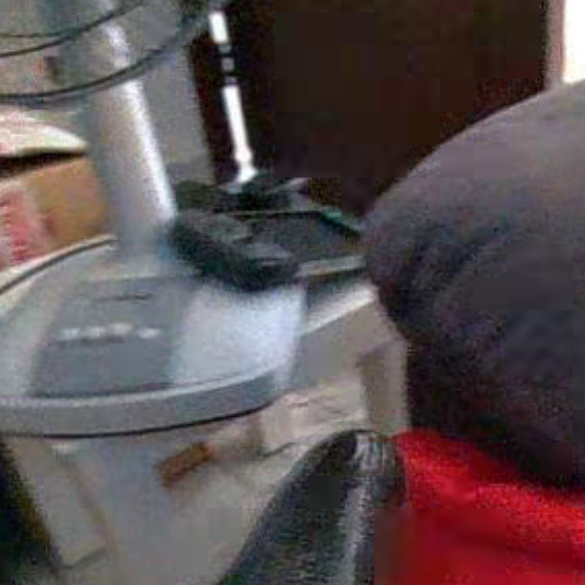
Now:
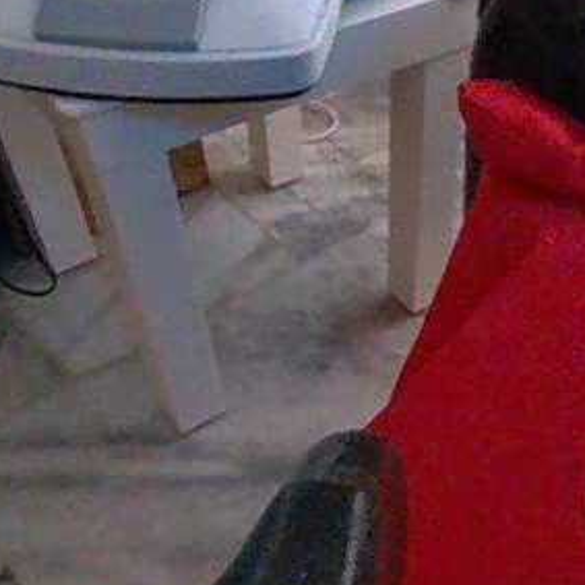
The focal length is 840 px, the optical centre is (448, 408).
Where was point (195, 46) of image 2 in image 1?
[169, 383]
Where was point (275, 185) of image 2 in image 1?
[271, 451]
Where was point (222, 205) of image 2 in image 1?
[221, 479]
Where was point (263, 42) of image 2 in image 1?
[230, 370]
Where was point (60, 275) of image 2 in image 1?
[71, 569]
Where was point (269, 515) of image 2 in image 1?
on the gripper
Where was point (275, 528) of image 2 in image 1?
on the gripper
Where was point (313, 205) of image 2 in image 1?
hidden
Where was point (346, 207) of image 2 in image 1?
hidden
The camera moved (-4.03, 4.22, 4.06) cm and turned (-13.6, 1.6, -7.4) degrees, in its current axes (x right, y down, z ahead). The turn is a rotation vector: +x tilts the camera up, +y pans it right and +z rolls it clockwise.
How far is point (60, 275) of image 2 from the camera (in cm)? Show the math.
Match in image 1: (71, 569)
Lens distortion: small
With the camera's turn undone = (71, 569) rotated by (13.6, -1.6, 7.4) degrees = (42, 318)
Parallax in y = 318 - 275 = 43 px
Pixels from centre = 318 - 408 = -90 px
Depth = (focal length * move down - pixels from centre * move ahead) / parallax = (840 * 4.22 - (-90) * 4.06) / 43 = (3544.8 - (-365.4)) / 43 = 3910.2 / 43 = 90.9 cm
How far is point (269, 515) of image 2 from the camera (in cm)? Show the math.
Match in image 1: it moves with the camera, so can't triangulate
Depth by eye ~ 7.6 cm
